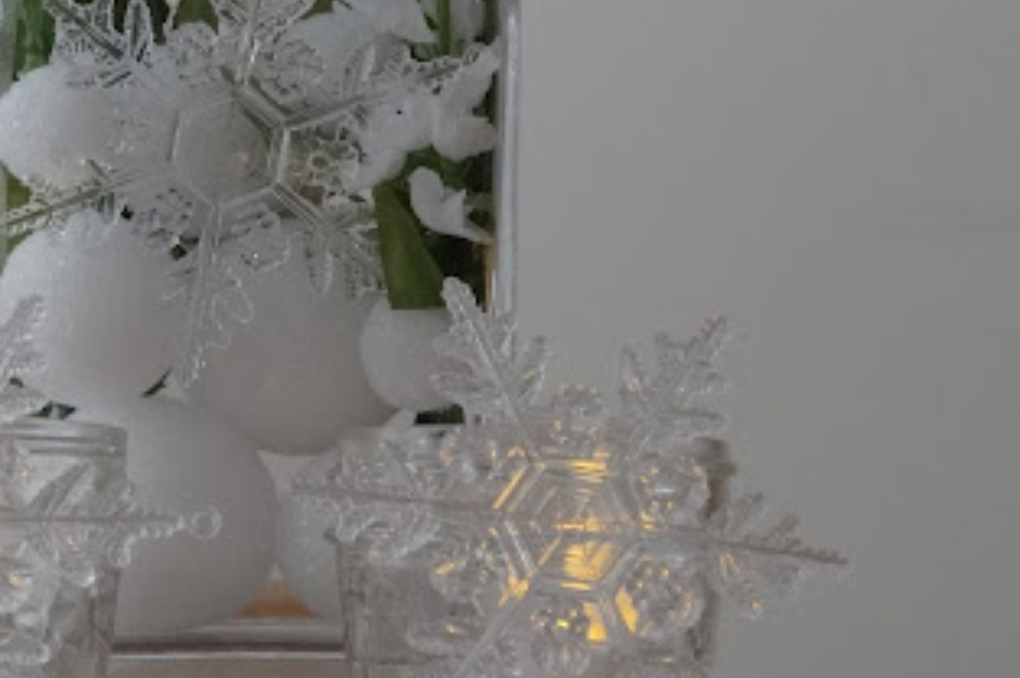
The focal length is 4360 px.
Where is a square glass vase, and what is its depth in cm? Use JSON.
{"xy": [242, 223], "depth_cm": 88.7}
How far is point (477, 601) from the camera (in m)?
0.806
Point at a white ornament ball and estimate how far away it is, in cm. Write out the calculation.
Pixel: (187, 487)
Edge pixels: (184, 405), (200, 624)
Size in the image = √((200 - 184)² + (624 - 405)²) = 220 px
Actual size ≈ 4.4 cm
Distance = focal length · actual size / size in the image = 4360 · 4.4 / 220 = 87.2 cm
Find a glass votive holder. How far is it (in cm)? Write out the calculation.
Pixel: (526, 588)
Edge pixels: (340, 565), (718, 611)
Size in the image = √((718 - 340)² + (611 - 565)²) = 381 px
Actual size ≈ 7.0 cm
Distance = focal length · actual size / size in the image = 4360 · 7.0 / 381 = 80.1 cm
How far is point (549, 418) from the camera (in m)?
0.805
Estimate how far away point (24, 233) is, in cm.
89.8
